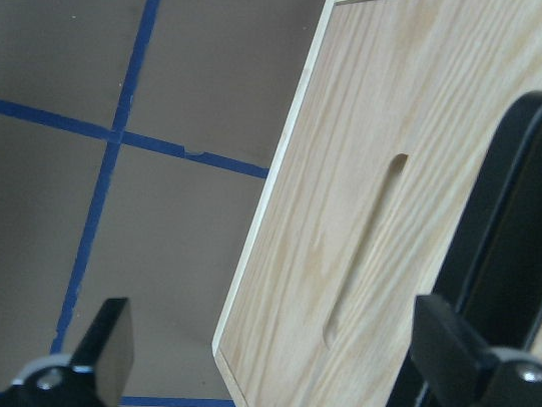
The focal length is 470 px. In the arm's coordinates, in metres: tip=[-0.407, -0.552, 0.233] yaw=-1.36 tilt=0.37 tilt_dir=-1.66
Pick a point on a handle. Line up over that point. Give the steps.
Handle: pixel (500, 259)
Going straight down, the gripper lands at: (154, 162)
Gap right in the picture ≈ 0.069 m
Gap up in the picture ≈ 0.018 m (measured in the arm's xy plane; from this camera angle, the point appears below the landing spot)
Picture right, in the arm's axes = (cos(yaw), sin(yaw)) = (cos(-1.36), sin(-1.36)) = (0.209, -0.978)
Picture up, in the arm's axes = (-sin(yaw), cos(yaw)) = (0.978, 0.209)
Move = gap right * picture right + gap up * picture up = 0.069 * (0.209, -0.978) + 0.018 * (0.978, 0.209) = (0.032, -0.064) m
New position = tip + move = (-0.407, -0.552) + (0.032, -0.064) = (-0.375, -0.616) m
Length of the move = sqrt(0.032^2 + (-0.064)^2) = 0.072 m
Lined up to begin with (within 0.02 m)? 0.072 >= 0.02, so no
